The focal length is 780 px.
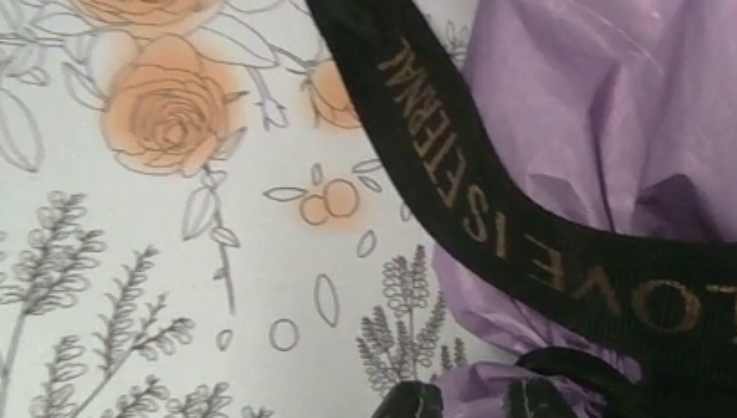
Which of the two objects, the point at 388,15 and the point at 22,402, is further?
the point at 388,15

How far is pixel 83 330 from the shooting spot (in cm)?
16.2

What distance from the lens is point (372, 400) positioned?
0.540 ft

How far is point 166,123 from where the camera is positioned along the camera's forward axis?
0.177 m

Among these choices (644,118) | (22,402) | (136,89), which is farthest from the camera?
(136,89)

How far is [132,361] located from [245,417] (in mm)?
25

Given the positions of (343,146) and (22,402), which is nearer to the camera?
(22,402)

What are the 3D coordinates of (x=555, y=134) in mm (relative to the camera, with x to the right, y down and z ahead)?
(33, -13, 132)

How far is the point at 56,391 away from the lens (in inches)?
6.22

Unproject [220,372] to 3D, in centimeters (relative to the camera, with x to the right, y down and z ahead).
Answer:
(-2.9, 3.2, 16.3)

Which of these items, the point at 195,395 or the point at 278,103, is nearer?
the point at 195,395

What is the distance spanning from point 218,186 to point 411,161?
0.042 metres

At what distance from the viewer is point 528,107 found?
13.3 centimetres

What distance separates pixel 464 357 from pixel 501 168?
0.051 metres

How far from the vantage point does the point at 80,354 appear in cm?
16.1

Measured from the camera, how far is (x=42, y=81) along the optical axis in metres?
0.176

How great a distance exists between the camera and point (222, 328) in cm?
16.5

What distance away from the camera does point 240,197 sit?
17.4 centimetres

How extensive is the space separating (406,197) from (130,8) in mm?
78

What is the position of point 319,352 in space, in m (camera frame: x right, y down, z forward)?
(-0.009, 0.029, 0.166)

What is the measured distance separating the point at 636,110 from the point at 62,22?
129 mm

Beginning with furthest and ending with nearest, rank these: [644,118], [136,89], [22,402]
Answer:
[136,89] → [22,402] → [644,118]

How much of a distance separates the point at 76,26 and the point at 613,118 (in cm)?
12.3
